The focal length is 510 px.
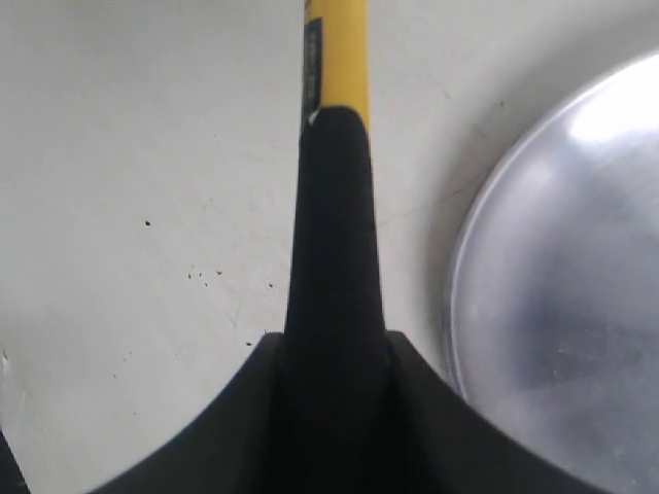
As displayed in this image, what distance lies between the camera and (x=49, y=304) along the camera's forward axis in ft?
1.057

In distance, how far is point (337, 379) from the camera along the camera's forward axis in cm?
8.6

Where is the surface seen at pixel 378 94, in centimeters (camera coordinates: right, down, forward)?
(2.4, -6.4, 24.2)

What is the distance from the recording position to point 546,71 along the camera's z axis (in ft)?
0.688

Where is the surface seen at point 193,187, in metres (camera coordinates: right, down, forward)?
(-0.075, -0.022, 0.282)

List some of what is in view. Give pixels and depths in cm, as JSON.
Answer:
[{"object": "handle", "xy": [335, 197], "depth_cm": 10.1}, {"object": "plate", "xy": [556, 329], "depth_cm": 20.3}]

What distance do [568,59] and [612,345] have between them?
0.374ft

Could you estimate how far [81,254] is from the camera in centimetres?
31.3

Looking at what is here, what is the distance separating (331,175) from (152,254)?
214mm

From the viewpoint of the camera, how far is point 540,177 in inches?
8.06

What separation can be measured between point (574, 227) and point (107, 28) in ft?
0.933

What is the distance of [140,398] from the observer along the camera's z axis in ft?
0.949

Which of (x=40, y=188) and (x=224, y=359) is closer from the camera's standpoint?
(x=224, y=359)

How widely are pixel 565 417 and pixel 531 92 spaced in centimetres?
13.1

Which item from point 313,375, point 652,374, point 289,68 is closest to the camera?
point 313,375

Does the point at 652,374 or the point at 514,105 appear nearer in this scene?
the point at 652,374

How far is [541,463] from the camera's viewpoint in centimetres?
6.7

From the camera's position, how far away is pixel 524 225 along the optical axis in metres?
0.207
